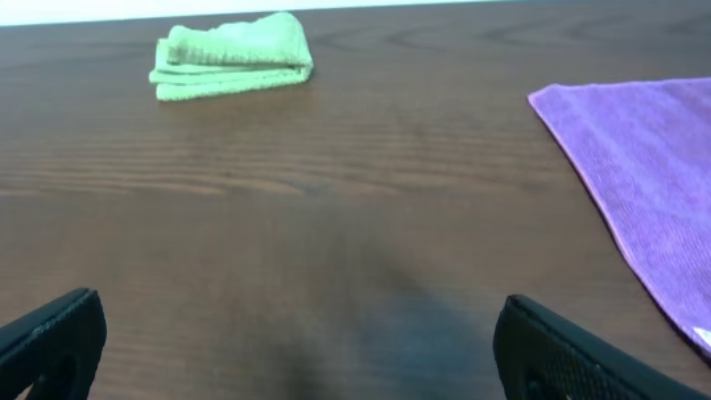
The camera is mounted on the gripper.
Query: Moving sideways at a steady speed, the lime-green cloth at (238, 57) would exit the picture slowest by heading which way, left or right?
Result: Right
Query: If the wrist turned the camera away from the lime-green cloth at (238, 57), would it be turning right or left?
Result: Right
